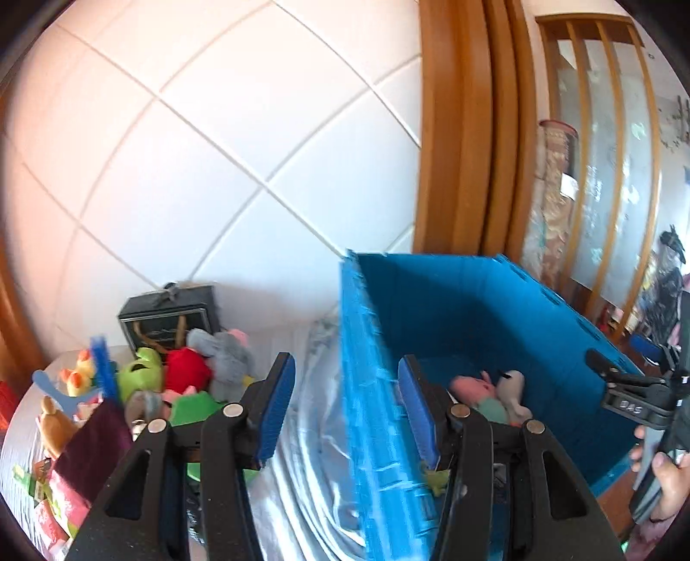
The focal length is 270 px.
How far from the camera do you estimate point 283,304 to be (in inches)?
31.21

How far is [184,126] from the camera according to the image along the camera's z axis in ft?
1.56

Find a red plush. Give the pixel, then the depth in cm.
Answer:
[188,371], 46.3 cm

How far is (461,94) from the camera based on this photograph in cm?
52.2

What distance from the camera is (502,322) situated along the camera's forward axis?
511mm

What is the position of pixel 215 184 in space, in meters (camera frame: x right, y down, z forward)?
(-0.326, -0.272, 0.578)

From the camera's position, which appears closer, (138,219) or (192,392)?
(192,392)

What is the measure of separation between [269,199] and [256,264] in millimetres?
184

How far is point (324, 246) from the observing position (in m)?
0.76

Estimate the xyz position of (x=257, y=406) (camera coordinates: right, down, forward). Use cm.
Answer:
(-3.0, 4.0, 8.3)

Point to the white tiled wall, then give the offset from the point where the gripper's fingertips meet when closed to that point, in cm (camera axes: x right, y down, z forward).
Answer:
(216, 130), offset (-31.7, -43.6, 38.3)

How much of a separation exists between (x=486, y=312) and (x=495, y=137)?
517mm

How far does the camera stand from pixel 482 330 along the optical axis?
0.60 metres

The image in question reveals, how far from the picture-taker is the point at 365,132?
632mm

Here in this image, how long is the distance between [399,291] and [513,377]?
307 mm

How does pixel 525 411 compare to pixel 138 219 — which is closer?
pixel 525 411

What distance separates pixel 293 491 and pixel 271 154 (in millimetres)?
735

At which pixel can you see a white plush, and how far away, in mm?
(513,389), 407 mm

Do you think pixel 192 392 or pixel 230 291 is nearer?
pixel 192 392

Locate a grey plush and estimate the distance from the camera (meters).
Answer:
(227, 358), 0.511 meters

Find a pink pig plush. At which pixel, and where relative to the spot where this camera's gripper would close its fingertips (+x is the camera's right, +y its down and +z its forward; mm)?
(468, 386), offset (248, 154, 333)

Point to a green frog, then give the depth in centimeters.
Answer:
(140, 380), 38.6 centimeters

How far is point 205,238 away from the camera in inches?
24.74
